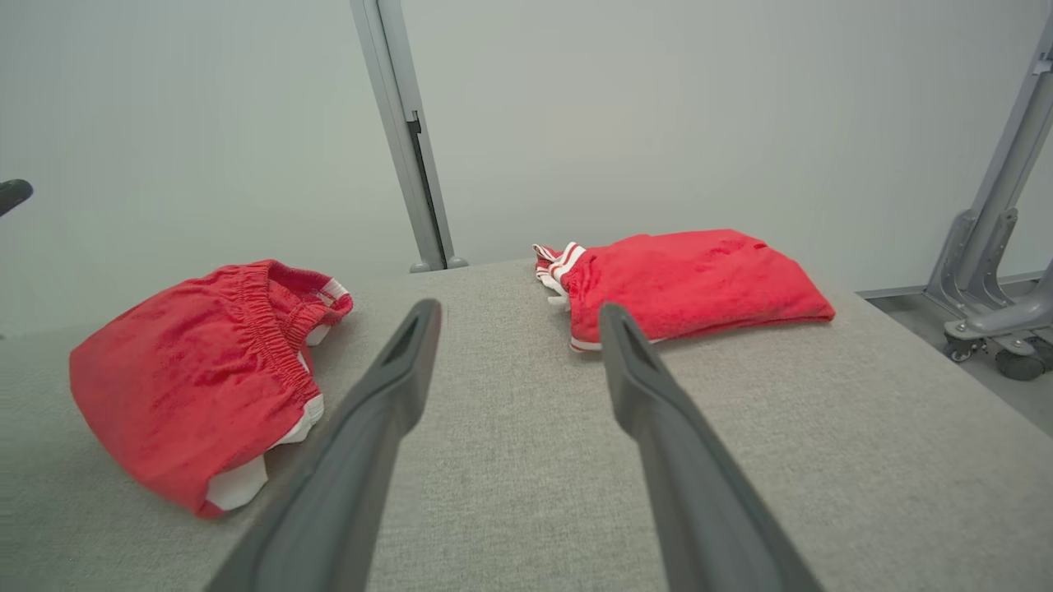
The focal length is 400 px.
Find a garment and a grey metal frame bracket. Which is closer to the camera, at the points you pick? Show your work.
Garment: at (192, 383), depth ≈ 22.5 cm
Grey metal frame bracket: at (392, 80), depth ≈ 60.6 cm
Comparison: 22.5 < 60.6
Closer: garment
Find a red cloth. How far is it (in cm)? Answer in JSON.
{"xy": [703, 282], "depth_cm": 30.6}
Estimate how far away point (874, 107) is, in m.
0.64
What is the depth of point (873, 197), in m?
0.72
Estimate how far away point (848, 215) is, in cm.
73.2
